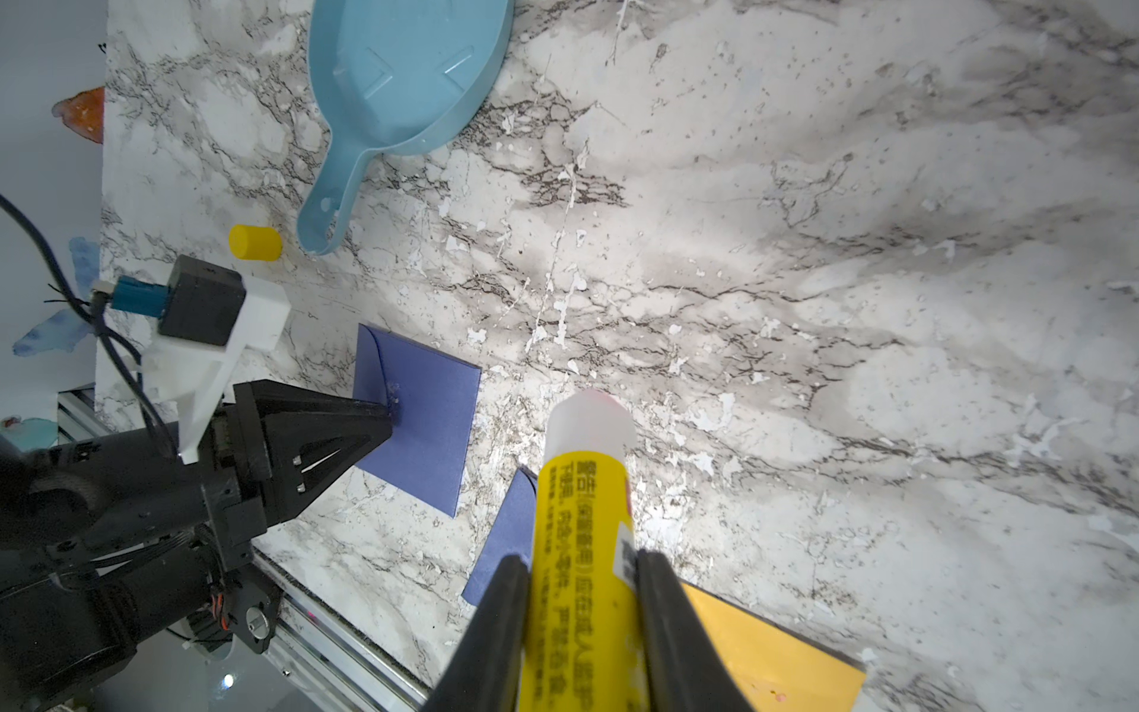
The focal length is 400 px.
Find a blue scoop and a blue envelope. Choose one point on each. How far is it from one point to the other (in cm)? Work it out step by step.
Blue scoop: pixel (405, 60), depth ≈ 26.8 cm
Blue envelope: pixel (425, 384), depth ≈ 29.3 cm
Offset in the image plane ≈ 20.5 cm
Depth offset = 29.3 - 26.8 = 2.5 cm
Straight-line distance = sqrt(offset in the image plane^2 + depth offset^2) = sqrt(20.5^2 + 2.5^2) = 20.7 cm
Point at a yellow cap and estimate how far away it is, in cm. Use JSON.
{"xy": [255, 243], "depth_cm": 31.3}
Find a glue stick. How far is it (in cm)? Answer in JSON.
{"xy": [583, 651], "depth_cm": 6.3}
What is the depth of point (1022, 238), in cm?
17.2
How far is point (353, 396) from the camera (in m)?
0.319
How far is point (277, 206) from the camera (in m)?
0.327
